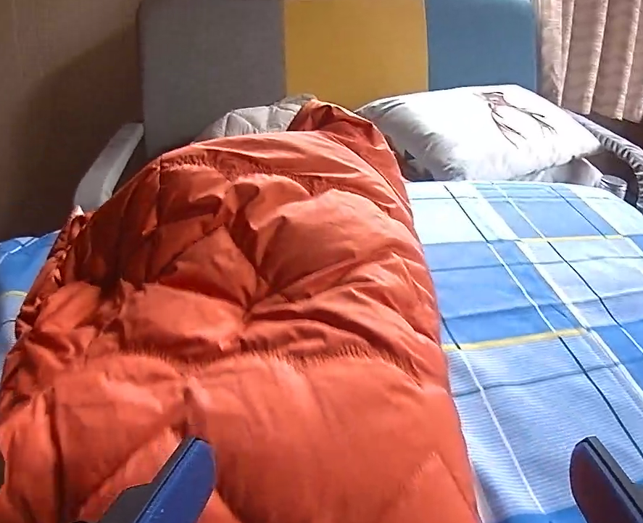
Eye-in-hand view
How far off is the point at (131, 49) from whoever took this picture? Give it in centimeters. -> 121.1
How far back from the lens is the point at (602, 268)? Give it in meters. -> 0.431
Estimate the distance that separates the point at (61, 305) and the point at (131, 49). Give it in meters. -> 1.318
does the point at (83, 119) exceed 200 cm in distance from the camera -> nope
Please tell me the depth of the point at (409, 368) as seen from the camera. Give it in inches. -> 7.2
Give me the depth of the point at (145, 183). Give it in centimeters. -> 24.2
